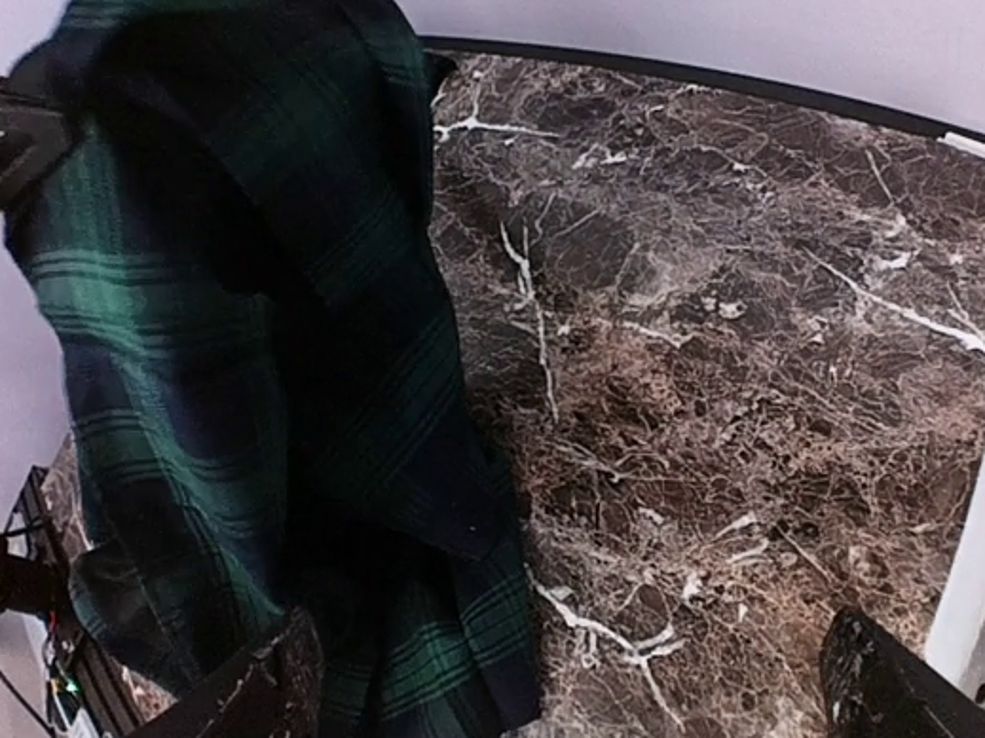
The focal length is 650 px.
(1) So is the tartan at (302, 253) left of the fingers, or right of them?
Solution: Left.
(2) After a 10 cm push forward along its pointing axis, is the end effector still shy of the tartan at (302, 253)? Yes or no?
Solution: Yes.
(3) Up or down, and how much, to bring the fingers in line with the tartan at (302, 253) in the wrist camera picture? Roughly is fine.
Solution: Up: 1 cm.
